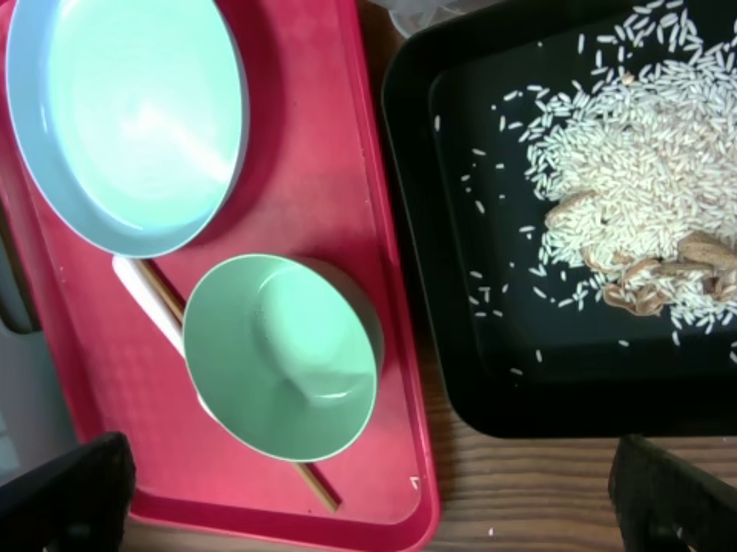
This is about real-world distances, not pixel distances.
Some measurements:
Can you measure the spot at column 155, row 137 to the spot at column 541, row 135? Roughly 0.230 metres
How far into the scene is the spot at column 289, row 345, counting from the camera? Roughly 0.314 metres
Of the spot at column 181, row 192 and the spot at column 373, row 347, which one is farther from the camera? The spot at column 181, row 192
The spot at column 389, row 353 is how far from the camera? Roughly 0.291 metres
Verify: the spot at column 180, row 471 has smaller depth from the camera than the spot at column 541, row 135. No
